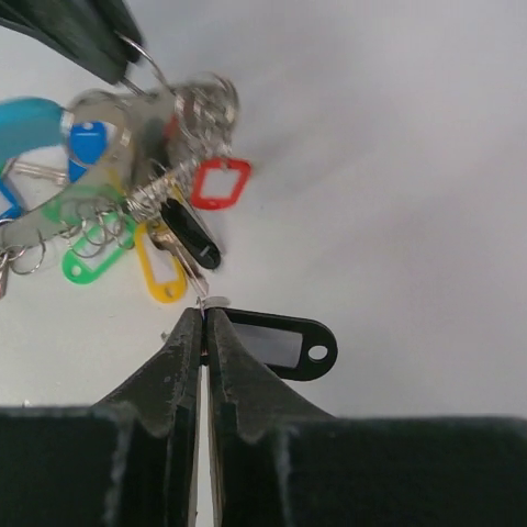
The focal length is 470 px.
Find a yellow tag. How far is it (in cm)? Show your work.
Pixel: (165, 277)
Endpoints: (141, 225), (175, 301)
Size in the image = √((175 − 141)² + (301 − 225)²) = 83 px
True size ≈ 4.7 cm
Depth = focal length × true size ÷ size in the image = 470 × 4.7 ÷ 83 = 26.6 cm
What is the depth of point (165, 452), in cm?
4.3
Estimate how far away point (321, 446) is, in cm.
3.2
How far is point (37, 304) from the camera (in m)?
0.255
